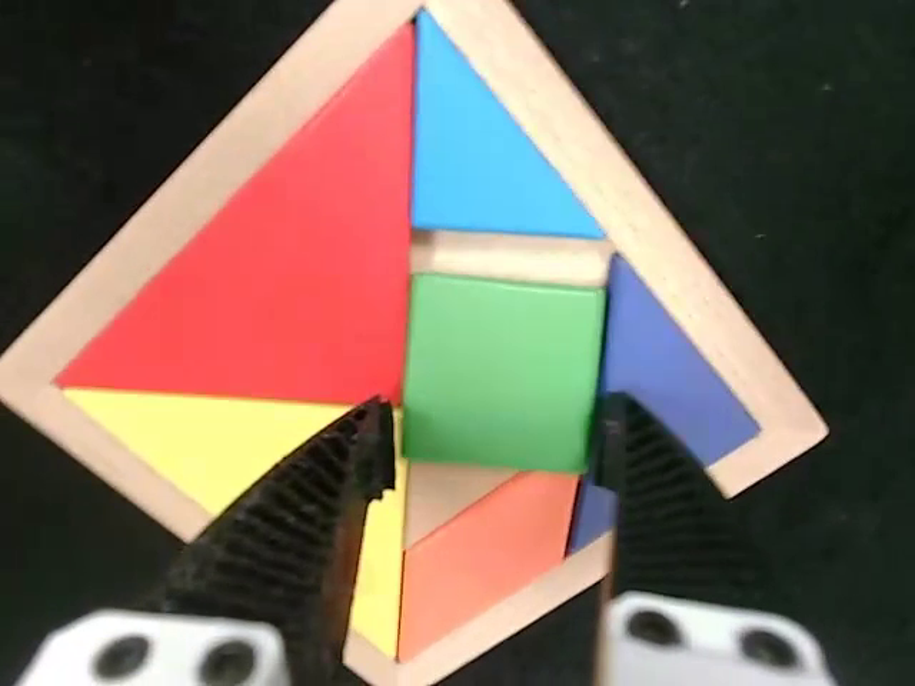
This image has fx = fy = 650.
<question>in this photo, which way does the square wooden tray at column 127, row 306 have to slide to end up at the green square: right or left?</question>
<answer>right</answer>
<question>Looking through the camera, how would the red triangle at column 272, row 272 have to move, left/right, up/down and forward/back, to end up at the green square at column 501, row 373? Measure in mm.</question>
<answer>right by 44 mm; down by 20 mm; forward by 6 mm</answer>
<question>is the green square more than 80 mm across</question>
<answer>no</answer>
